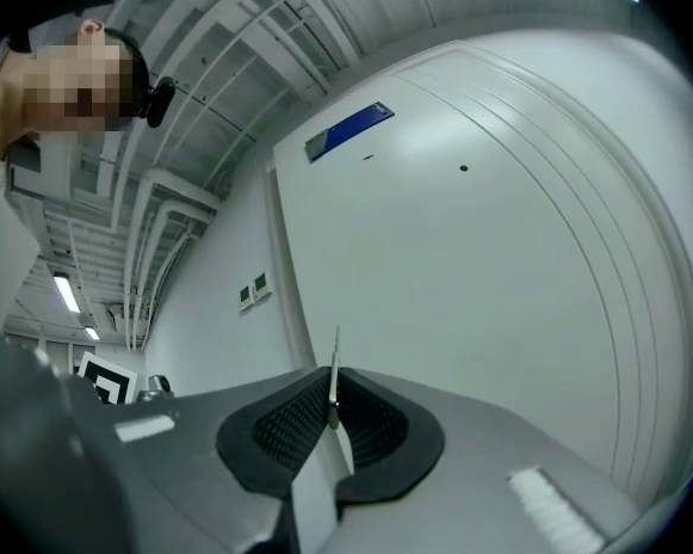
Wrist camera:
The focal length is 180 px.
nearer the camera? the blue sign seen at (348, 128) or the spot at (179, 244)
Answer: The blue sign seen at (348, 128)
nearer the camera? the spot at (266, 383) or the spot at (452, 151)
Answer: The spot at (266, 383)
nearer the camera? the spot at (272, 131) or the spot at (414, 208)
Answer: The spot at (414, 208)
nearer the camera? the spot at (387, 264) or the spot at (191, 192)
Answer: The spot at (387, 264)
